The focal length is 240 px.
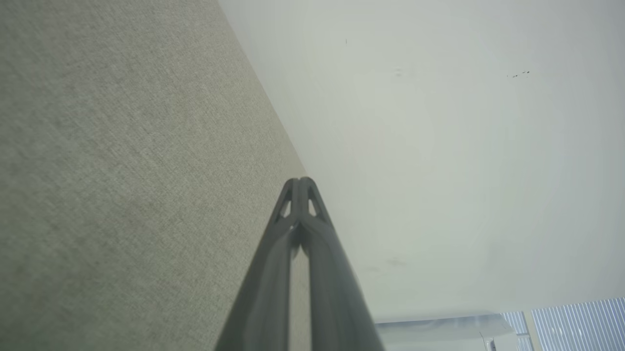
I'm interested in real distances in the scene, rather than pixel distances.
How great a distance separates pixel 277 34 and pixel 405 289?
109.5 centimetres

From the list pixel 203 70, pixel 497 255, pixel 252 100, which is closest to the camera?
pixel 203 70

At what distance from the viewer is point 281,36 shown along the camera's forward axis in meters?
0.531

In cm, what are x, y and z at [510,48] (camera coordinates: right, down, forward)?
(41.4, -25.0, 48.9)

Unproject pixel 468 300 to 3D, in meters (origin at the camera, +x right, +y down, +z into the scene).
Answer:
(0.681, 0.598, 1.033)

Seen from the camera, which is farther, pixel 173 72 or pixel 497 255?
pixel 497 255

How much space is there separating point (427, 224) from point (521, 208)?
0.278m

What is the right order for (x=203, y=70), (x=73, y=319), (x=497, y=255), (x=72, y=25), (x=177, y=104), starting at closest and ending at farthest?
(x=73, y=319)
(x=72, y=25)
(x=177, y=104)
(x=203, y=70)
(x=497, y=255)

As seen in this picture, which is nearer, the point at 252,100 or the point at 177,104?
the point at 177,104

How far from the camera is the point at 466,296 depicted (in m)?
1.019

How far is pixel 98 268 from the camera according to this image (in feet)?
0.404

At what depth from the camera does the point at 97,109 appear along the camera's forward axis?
0.138 metres

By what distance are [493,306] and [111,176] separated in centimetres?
137.7

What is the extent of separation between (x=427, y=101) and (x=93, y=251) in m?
0.631

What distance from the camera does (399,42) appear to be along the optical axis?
0.510 meters

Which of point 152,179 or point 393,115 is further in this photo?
point 393,115

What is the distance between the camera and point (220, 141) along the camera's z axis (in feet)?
0.753

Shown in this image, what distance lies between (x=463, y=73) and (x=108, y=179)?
2.097ft

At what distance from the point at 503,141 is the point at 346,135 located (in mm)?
401

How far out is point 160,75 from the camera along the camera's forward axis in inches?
7.27

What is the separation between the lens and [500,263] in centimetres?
87.0

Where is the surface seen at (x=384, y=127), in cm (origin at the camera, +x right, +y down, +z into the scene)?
(18.3, -10.1, 62.3)

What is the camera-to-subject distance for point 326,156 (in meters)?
0.697
